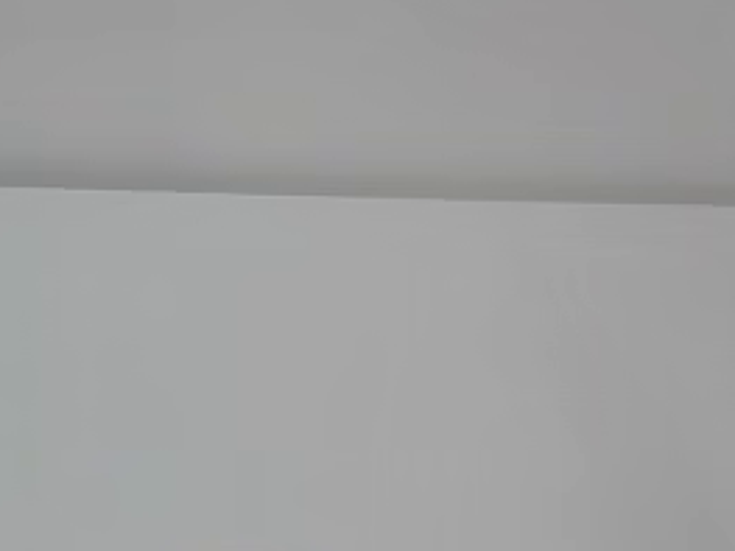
Need the farther of the point at (373, 241) and the point at (155, 342) from the camera. Use a full sentence.
Answer: Of the point at (373, 241) and the point at (155, 342), the more distant from the viewpoint is the point at (373, 241).
If you measured from the camera, would the point at (663, 79) or the point at (4, 317) be closer? Use a full sentence.
Answer: From the camera's viewpoint, the closer of the point at (663, 79) and the point at (4, 317) is the point at (4, 317).
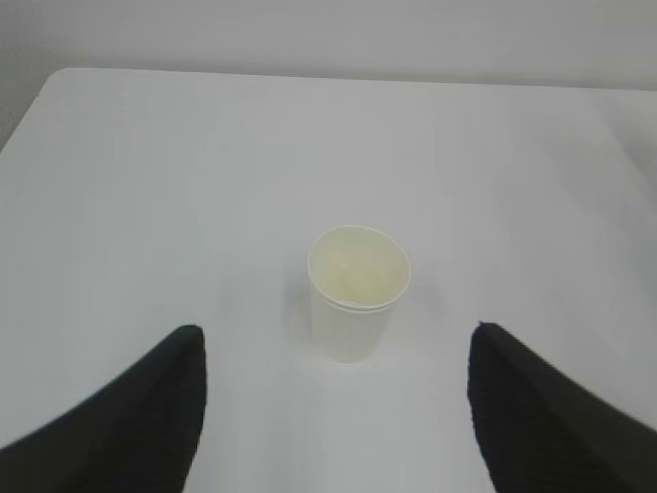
Need the farther of the cup at (358, 292) and the point at (520, 201) from the camera. Use a full sentence.
Answer: Of the cup at (358, 292) and the point at (520, 201), the more distant from the viewpoint is the point at (520, 201).
If you measured from the camera, would the point at (230, 400) or the point at (490, 211) be closer? Use a full sentence.
Answer: From the camera's viewpoint, the closer of the point at (230, 400) and the point at (490, 211) is the point at (230, 400).
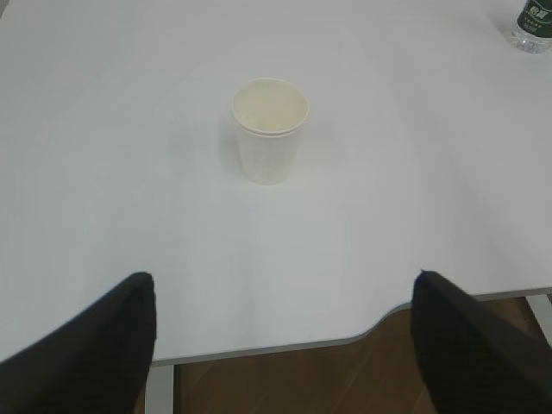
Need the farther of the point at (424, 139) and the point at (385, 366) from the camera. Use a full sentence.
Answer: Of the point at (424, 139) and the point at (385, 366), the more distant from the viewpoint is the point at (385, 366).
If you measured from the camera, would the white tabletop at (388, 216) or the point at (371, 127) be closer? Use a full sentence.
Answer: From the camera's viewpoint, the closer of the white tabletop at (388, 216) and the point at (371, 127) is the white tabletop at (388, 216).
